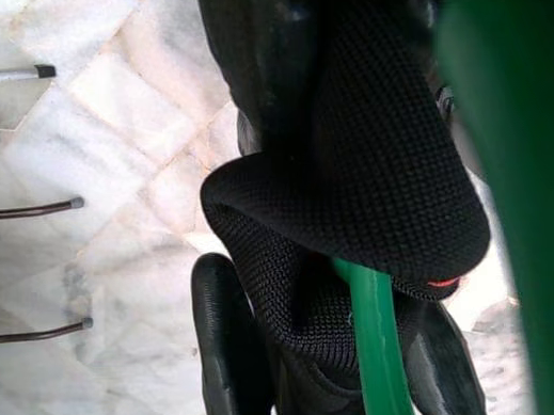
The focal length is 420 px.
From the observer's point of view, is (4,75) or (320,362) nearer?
(320,362)

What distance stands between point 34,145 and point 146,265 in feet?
1.254

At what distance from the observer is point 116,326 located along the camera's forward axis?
123.6 centimetres

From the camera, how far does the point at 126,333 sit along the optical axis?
1245 millimetres

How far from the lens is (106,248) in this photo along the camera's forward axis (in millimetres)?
1092

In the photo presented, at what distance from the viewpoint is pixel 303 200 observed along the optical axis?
5.8cm

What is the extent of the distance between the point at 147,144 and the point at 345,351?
931 millimetres

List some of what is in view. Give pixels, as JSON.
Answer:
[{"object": "green hanger", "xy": [380, 360]}]

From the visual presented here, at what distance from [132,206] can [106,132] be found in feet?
0.607

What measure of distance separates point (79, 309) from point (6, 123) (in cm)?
54.4

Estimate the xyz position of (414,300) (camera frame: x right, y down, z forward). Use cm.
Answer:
(2.5, 1.7, 7.5)

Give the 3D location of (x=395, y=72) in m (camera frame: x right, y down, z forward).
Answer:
(0.018, -0.020, 0.062)

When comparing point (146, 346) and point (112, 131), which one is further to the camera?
point (146, 346)

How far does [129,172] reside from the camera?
3.205 ft

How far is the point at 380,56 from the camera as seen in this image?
6.1 cm

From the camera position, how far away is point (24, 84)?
0.902m

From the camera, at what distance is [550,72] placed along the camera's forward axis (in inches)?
2.01
